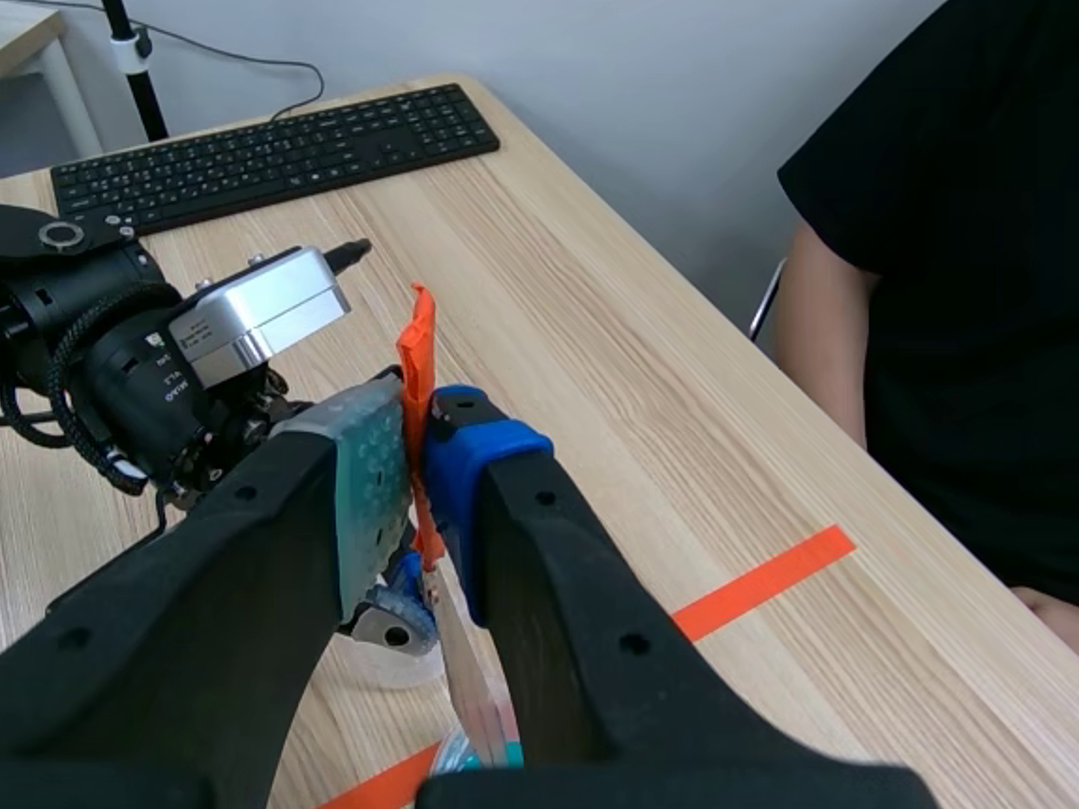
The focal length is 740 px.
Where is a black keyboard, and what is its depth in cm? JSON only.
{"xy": [184, 183], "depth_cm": 69.3}
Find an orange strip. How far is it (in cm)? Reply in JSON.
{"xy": [389, 793], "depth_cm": 38.2}
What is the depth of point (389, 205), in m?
0.71
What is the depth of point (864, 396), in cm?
66.6
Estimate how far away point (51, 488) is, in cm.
49.5
